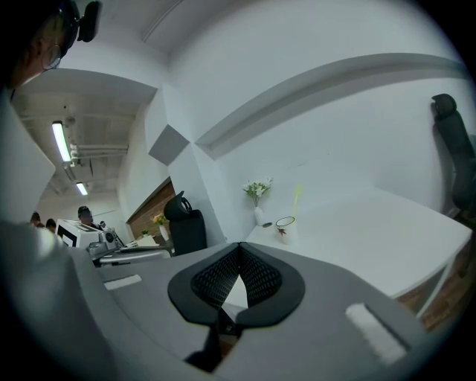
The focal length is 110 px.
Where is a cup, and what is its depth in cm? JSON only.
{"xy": [286, 226], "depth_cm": 38.1}
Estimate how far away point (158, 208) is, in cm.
163.0
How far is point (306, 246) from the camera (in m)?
0.34
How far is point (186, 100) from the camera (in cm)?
74.7
